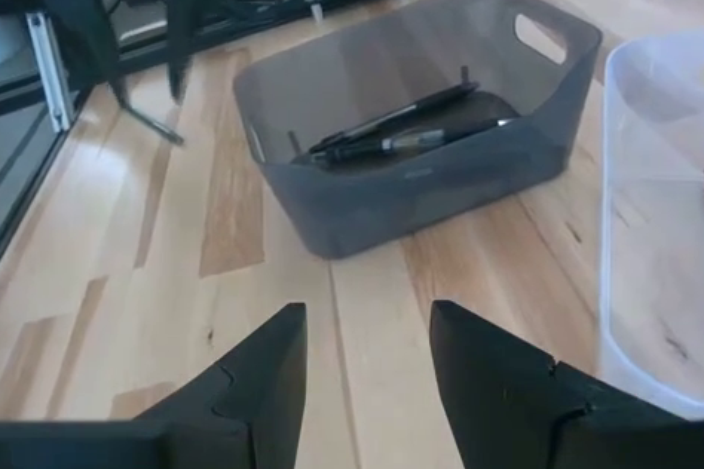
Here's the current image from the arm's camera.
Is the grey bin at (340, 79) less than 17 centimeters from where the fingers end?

no

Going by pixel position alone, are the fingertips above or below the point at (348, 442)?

above

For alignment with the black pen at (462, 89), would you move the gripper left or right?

right

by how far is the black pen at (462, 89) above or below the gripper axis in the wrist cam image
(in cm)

up by 3

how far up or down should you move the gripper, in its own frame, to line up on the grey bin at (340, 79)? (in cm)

up by 4

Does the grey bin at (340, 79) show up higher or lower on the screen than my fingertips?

higher

